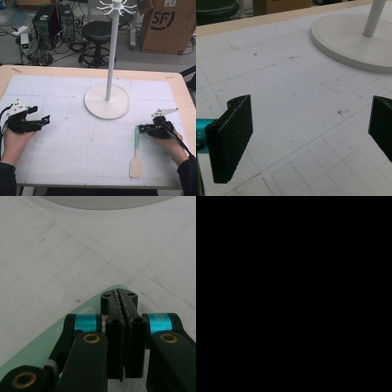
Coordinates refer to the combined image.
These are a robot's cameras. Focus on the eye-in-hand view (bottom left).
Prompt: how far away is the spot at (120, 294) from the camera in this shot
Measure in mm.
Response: Maybe 94 millimetres.

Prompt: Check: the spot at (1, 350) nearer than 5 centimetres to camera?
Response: No.

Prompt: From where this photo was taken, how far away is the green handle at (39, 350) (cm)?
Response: It's roughly 9.8 centimetres from the lens.

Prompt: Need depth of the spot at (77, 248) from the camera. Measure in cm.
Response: Looks like 13.9 centimetres.

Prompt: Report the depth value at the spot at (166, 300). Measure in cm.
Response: Around 11.2 centimetres.

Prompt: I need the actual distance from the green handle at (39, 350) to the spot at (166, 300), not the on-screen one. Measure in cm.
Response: roughly 7.2 centimetres

